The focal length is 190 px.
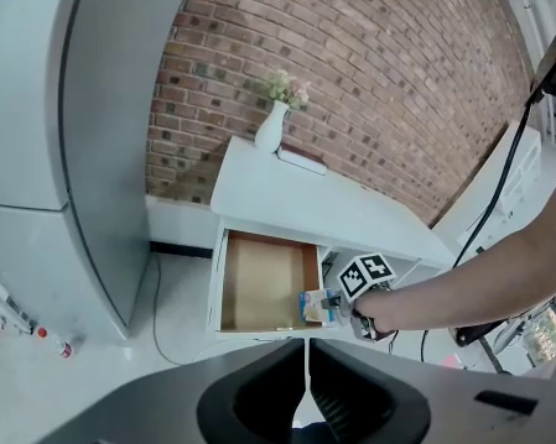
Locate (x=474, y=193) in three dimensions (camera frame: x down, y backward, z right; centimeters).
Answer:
(-34.1, -116.2, 176.6)

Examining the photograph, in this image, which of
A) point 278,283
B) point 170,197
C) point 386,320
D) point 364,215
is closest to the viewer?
point 386,320

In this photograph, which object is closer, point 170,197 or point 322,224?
point 322,224

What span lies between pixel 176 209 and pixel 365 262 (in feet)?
3.44

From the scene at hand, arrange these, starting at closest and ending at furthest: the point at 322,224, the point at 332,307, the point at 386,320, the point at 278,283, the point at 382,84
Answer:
the point at 386,320 → the point at 332,307 → the point at 322,224 → the point at 278,283 → the point at 382,84

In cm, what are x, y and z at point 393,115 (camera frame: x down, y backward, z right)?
(-64.8, -90.7, 63.7)

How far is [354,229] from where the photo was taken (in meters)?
0.55

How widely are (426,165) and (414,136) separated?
0.30 meters

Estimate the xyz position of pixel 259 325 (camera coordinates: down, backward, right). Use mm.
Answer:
(307, -507, -63)

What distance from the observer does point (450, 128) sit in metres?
0.96

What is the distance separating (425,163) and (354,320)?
1.42 meters

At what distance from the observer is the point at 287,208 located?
48.4cm

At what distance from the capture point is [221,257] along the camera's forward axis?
1.540 feet

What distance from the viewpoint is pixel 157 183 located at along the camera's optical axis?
3.188 feet

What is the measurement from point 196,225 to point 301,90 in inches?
35.30

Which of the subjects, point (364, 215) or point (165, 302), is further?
point (165, 302)

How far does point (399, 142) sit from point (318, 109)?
0.58 meters

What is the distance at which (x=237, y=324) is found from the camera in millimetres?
489

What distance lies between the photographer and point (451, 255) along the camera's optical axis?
865mm

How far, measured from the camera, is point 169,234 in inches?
43.67

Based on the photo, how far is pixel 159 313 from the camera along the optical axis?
2.773 ft

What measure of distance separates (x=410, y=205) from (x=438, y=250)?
2.230 feet

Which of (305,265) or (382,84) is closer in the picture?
(305,265)
